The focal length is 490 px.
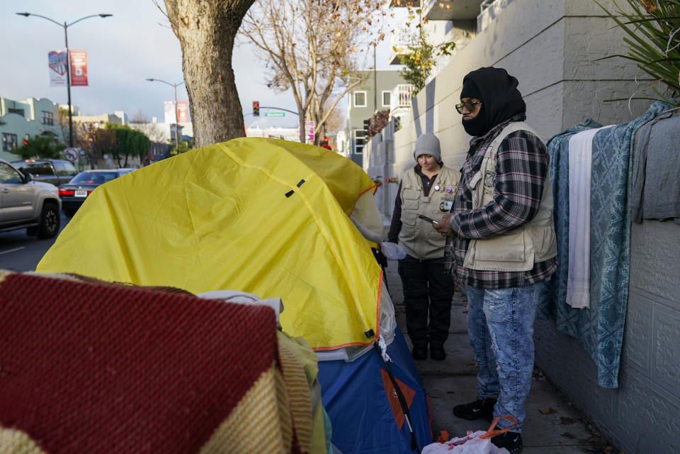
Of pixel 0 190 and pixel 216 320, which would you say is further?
pixel 0 190

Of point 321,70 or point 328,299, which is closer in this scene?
point 328,299

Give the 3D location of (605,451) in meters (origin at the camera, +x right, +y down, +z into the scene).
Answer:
(1.53, 1.29, 2.79)

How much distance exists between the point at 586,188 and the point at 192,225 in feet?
7.89

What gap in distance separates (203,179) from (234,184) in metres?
0.21

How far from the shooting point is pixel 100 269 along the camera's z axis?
111 inches

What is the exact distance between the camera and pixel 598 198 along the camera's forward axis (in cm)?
284

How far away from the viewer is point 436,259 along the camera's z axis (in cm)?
428

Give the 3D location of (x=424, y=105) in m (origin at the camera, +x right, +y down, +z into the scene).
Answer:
(1.61, -2.31, 9.23)

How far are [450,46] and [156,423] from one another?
10936 mm

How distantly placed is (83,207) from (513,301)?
2669mm

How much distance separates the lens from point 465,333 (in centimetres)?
499

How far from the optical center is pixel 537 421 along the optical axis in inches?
125

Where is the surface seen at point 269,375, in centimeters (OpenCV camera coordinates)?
(-13, 27, 88)

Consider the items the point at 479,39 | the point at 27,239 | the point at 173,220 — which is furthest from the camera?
the point at 27,239

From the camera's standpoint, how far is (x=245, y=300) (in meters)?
1.40

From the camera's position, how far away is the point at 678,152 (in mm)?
2201

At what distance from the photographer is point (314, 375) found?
4.11 ft

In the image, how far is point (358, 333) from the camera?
2541mm

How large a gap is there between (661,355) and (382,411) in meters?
1.42

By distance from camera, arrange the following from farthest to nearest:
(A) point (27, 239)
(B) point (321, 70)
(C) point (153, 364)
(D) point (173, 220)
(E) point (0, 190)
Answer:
1. (B) point (321, 70)
2. (A) point (27, 239)
3. (E) point (0, 190)
4. (D) point (173, 220)
5. (C) point (153, 364)

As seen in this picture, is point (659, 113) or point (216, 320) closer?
point (216, 320)

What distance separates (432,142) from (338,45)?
16.0 meters
